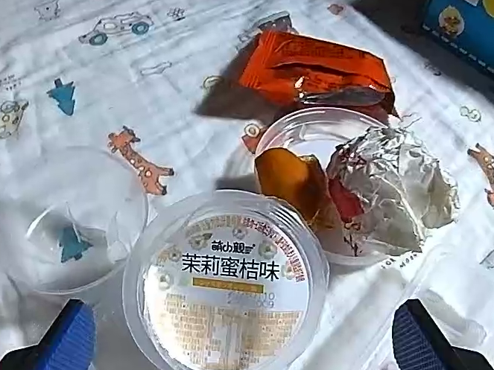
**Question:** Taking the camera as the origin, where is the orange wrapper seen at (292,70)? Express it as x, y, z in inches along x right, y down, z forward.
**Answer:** (1.2, -2.6, 10.2)

